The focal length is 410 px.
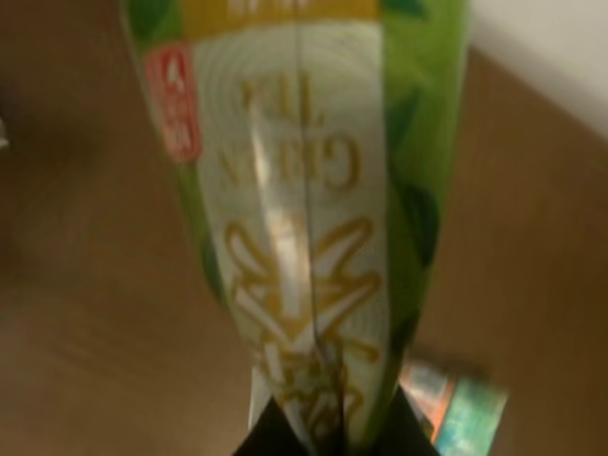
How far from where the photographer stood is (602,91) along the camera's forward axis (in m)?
0.388

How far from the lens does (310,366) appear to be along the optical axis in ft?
0.216

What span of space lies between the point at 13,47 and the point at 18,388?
254mm

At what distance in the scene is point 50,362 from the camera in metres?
0.317

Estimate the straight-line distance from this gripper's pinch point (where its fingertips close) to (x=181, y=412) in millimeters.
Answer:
279

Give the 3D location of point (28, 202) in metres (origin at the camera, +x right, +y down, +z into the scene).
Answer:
(-0.205, -0.020, 0.323)

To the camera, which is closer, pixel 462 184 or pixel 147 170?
pixel 147 170

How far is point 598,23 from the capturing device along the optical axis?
32.5 cm

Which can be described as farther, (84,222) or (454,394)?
(454,394)

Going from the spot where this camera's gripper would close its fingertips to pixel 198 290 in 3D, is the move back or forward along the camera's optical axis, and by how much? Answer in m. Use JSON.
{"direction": "forward", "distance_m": 0.245}

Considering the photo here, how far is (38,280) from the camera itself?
0.320 metres

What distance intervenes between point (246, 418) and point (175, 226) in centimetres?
16.7

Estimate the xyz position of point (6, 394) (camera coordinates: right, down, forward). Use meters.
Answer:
(-0.212, 0.119, 0.311)

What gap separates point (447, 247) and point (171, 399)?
27.1 cm

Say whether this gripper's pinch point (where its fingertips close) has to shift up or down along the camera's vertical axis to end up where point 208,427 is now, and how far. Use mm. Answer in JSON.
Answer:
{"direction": "down", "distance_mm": 124}

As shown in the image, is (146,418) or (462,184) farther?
(462,184)

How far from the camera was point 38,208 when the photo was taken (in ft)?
1.062

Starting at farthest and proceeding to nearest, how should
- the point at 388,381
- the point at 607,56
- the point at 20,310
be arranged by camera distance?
the point at 607,56, the point at 20,310, the point at 388,381

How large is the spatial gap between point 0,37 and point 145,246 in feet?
0.624

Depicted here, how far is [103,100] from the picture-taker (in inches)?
13.28

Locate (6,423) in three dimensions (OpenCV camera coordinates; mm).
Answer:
(-211, 140, 309)

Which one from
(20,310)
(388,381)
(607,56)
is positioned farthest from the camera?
(607,56)

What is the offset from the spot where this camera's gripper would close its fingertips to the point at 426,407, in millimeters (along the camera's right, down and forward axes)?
(104, 129, 271)

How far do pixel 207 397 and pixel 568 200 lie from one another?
39.9 cm

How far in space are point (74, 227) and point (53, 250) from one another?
0.022m

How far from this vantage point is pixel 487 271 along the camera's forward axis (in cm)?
38.8

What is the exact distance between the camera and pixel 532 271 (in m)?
0.397
